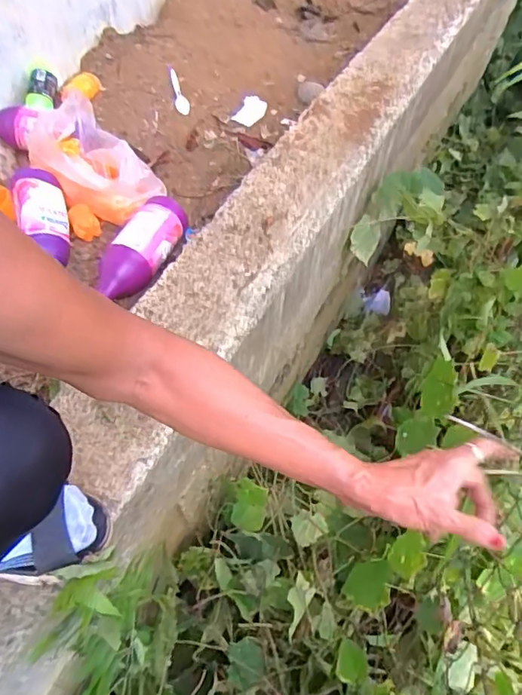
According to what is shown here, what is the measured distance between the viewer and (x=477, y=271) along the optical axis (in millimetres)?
1118

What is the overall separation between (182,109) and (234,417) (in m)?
1.03

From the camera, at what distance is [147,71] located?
1266 millimetres

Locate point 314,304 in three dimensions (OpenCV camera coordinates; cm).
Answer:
(11.0, -9.0, 110.2)

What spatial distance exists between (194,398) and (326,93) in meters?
0.90

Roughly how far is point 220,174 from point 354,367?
2.249ft

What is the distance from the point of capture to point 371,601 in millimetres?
729

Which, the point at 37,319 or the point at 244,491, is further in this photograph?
the point at 244,491

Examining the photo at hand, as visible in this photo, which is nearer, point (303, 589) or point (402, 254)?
point (303, 589)

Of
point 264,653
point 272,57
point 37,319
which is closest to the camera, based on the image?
point 37,319

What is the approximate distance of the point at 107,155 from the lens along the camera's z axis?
1003mm

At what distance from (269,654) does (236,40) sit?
1.35 m

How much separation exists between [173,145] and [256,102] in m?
0.23

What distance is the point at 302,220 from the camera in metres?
0.87

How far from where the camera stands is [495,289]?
108.5 cm

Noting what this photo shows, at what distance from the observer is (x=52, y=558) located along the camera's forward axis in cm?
55.6

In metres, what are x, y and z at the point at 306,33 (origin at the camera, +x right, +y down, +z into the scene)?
(0.121, -0.834, 1.408)

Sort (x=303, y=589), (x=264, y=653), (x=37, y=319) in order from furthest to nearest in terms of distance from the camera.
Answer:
(x=264, y=653) → (x=303, y=589) → (x=37, y=319)

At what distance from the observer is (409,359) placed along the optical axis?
5.301 ft

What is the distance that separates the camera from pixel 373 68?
112.0cm

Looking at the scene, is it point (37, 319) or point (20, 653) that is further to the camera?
point (20, 653)

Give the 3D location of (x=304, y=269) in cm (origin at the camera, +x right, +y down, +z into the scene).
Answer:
(7.1, -12.9, 87.4)

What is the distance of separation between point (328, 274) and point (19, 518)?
858 millimetres
